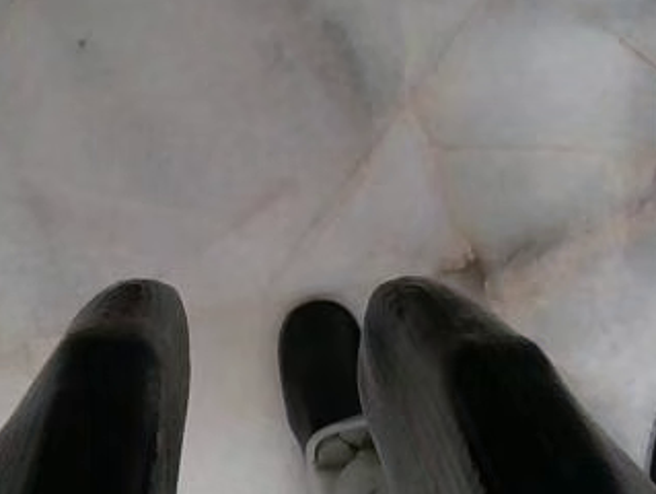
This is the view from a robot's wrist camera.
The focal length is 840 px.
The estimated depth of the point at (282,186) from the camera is 0.68 m.
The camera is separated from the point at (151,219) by 0.68 m.
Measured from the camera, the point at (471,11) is 0.70 m away.
